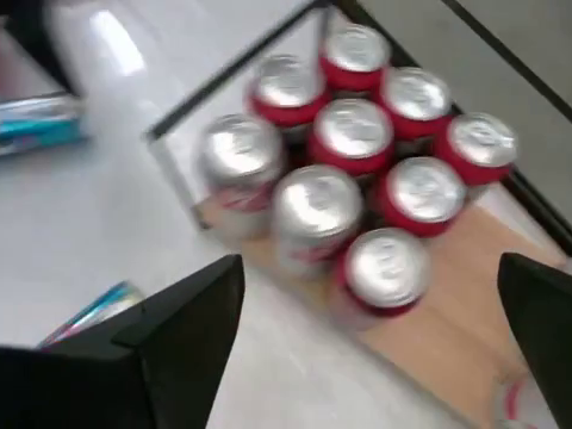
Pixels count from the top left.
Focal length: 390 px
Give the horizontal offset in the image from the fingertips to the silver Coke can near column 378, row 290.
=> right by 1.8 centimeters
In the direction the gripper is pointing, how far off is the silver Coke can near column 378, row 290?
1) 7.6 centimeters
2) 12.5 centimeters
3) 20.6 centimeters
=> 2)
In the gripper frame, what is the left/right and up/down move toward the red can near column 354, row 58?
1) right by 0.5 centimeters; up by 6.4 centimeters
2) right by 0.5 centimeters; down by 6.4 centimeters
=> 1)
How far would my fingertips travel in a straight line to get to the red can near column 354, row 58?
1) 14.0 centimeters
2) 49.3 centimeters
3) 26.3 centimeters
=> 3)
